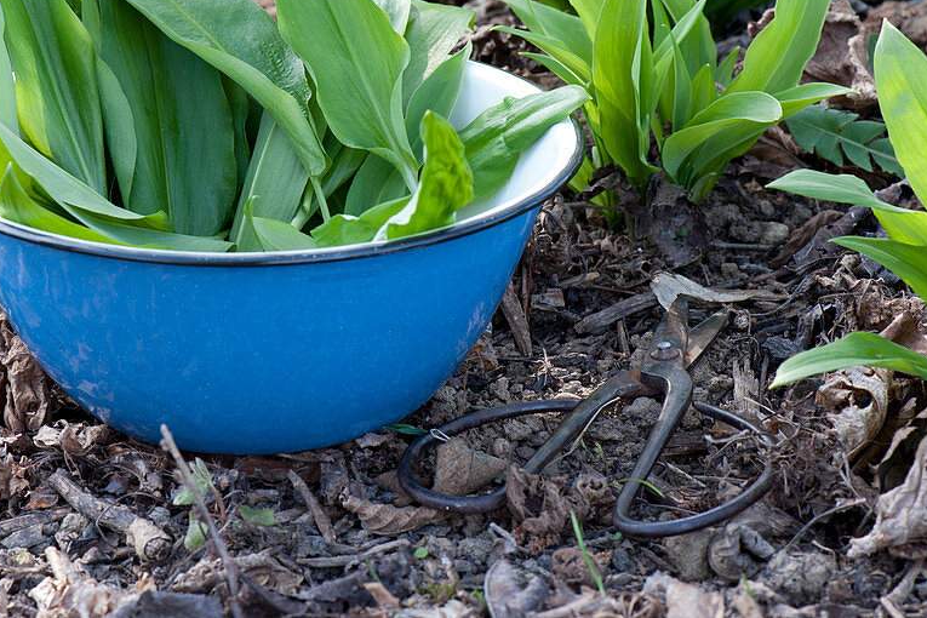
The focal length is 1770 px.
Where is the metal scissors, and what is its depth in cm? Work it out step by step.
Pixel: (581, 416)
Edge pixels: (401, 485), (750, 421)
Size in the image = √((750 - 401)² + (485 - 421)²) = 355 px
Real size ≈ 13.2 cm
Distance from the camera = focal length · real size / size in the image = 1770 · 13.2 / 355 = 65.8 cm
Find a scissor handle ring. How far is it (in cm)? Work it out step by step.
Pixel: (455, 429)
Edge pixels: (412, 496), (577, 400)
Size in the image = √((577 - 412)² + (496 - 400)²) = 191 px
Real size ≈ 6.9 cm
Distance from the camera = focal length · real size / size in the image = 1770 · 6.9 / 191 = 63.9 cm
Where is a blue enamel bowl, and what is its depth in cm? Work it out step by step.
Pixel: (270, 313)
Edge pixels: (30, 350), (510, 270)
Size in the image = √((510 - 30)² + (350 - 270)²) = 487 px
Real size ≈ 16.8 cm
Distance from the camera = focal length · real size / size in the image = 1770 · 16.8 / 487 = 61.1 cm
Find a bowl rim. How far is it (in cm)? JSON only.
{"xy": [265, 258], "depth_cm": 57.6}
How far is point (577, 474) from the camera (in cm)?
65.0
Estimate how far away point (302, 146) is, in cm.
64.8
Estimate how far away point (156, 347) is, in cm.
60.8
